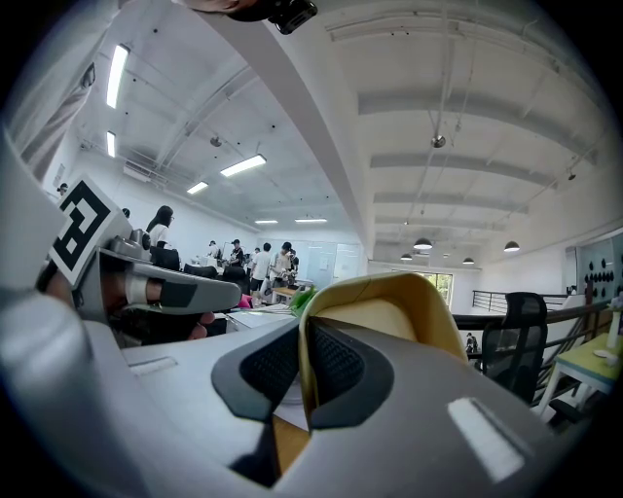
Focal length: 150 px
### Out of the surface at [228, 170] and the surface at [369, 124], which is closer in?
the surface at [369, 124]

### Could you work out the distance between the surface at [346, 225] and the surface at [376, 116]?
roughly 3.94m

### Tell me the distance between the camera and the surface at [432, 192].
roughly 3.11m

### camera distance: the surface at [422, 210] less than the surface at [196, 219]? Write 1 for yes and 0 for no.
1

### Is the distance from the camera to the surface at [376, 116] smaller than the distance from the camera to the surface at [346, 225]? Write 1 for yes and 0 for no.
1

